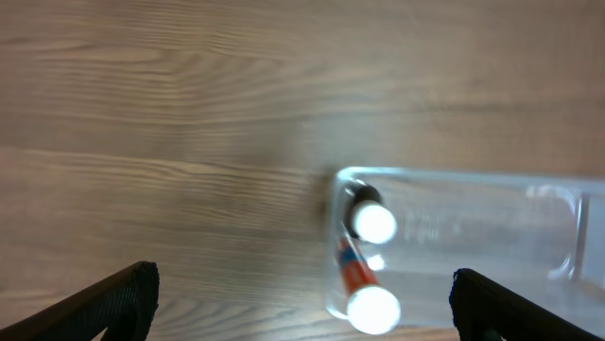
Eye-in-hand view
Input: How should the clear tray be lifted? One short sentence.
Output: Keep it level so the items inside don't roll or spill out.
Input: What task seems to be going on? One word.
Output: Sorting
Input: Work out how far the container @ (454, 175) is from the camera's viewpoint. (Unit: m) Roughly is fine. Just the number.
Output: 0.35
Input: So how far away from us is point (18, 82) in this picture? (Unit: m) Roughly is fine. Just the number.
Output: 0.34
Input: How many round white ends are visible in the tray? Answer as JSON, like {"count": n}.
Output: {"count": 2}
